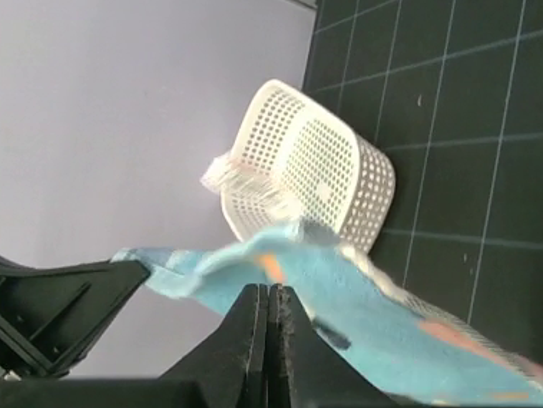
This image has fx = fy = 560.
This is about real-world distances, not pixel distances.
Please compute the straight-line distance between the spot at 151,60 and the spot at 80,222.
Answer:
~278 millimetres.
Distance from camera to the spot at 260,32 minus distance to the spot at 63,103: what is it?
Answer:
~145 millimetres.
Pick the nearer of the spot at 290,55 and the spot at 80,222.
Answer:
The spot at 80,222.
